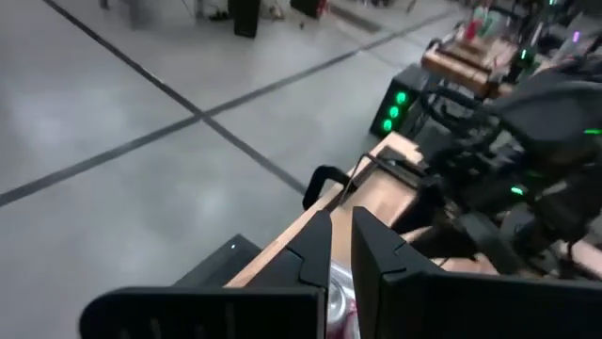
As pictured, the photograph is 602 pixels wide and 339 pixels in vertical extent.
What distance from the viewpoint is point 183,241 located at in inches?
57.12

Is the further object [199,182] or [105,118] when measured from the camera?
[105,118]

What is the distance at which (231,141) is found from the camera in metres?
2.074

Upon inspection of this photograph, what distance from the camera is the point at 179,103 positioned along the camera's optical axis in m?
2.254

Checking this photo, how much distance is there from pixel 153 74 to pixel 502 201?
2.680m

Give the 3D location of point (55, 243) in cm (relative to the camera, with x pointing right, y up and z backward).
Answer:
(-106.0, -30.6, -129.3)

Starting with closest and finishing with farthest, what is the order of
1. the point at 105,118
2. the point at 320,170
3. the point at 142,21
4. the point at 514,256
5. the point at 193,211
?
the point at 514,256, the point at 320,170, the point at 193,211, the point at 105,118, the point at 142,21

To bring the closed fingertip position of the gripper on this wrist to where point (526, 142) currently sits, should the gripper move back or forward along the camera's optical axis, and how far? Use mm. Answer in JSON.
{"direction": "forward", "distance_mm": 136}

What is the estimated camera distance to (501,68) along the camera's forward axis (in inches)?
61.24

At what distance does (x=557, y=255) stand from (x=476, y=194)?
544mm

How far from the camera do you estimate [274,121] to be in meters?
2.377

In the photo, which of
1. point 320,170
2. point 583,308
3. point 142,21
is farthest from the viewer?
point 142,21

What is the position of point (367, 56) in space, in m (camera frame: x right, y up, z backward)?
(0.821, 1.474, -3.866)

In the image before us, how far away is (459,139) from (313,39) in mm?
3928

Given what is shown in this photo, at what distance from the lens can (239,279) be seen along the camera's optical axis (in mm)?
471

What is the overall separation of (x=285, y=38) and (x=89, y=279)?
128.41 inches

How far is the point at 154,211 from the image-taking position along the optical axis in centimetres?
152.7

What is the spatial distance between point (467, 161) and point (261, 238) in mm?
1376

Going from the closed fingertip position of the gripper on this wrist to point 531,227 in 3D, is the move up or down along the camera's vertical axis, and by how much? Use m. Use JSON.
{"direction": "down", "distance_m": 0.097}

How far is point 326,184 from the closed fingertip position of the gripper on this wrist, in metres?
0.595

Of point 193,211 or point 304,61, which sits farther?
point 304,61

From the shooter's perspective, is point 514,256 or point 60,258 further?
point 60,258

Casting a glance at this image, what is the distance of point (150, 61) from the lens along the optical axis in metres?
2.568

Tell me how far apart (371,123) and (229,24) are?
217.4 centimetres

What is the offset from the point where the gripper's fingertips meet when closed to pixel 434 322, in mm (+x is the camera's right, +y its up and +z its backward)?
(8, -2, 67)

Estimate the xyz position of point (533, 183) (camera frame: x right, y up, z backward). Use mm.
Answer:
(219, -11, -285)

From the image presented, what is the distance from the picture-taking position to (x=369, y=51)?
399.8 centimetres
